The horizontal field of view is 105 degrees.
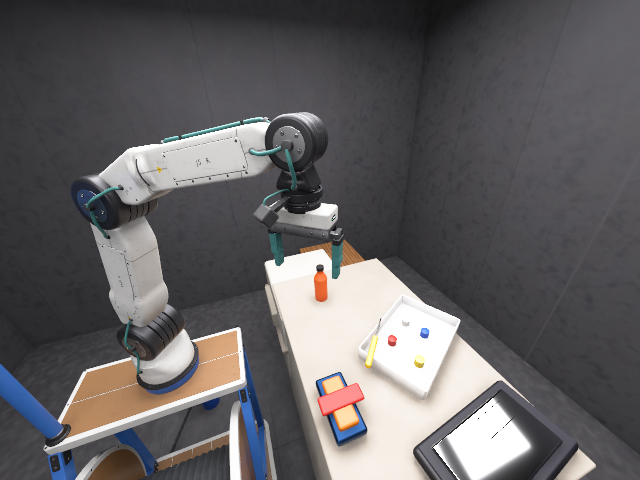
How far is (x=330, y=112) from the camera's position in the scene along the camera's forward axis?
1953 millimetres

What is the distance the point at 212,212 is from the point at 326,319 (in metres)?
1.40

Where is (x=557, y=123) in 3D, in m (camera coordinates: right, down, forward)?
(1.236, -0.606, 1.286)

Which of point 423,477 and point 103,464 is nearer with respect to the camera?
point 423,477

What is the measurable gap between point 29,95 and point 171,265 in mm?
1280

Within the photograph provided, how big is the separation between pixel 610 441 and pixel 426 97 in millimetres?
2447

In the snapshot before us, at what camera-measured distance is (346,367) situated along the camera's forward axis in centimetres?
85.5

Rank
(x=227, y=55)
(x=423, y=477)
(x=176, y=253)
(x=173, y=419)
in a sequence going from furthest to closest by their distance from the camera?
1. (x=176, y=253)
2. (x=227, y=55)
3. (x=173, y=419)
4. (x=423, y=477)

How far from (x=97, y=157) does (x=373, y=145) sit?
202.7 cm

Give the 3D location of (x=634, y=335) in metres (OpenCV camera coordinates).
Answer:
(1.491, 0.453, 1.171)

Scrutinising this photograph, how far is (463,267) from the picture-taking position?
80.21 inches

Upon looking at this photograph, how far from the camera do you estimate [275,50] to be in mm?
1658

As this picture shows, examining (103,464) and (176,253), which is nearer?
(103,464)

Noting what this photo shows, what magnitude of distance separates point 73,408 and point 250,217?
1.54 metres

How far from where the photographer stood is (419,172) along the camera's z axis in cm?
230.0

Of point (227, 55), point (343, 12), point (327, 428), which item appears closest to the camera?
point (327, 428)

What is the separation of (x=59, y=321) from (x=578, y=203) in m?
3.55

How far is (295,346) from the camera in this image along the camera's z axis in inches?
36.90

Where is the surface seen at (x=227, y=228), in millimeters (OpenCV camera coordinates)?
(-779, -97, 2081)

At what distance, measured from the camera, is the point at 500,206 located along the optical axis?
1.65 metres

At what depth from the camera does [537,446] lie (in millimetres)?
603

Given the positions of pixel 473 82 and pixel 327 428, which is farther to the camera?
pixel 473 82

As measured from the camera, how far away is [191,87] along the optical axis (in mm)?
1593
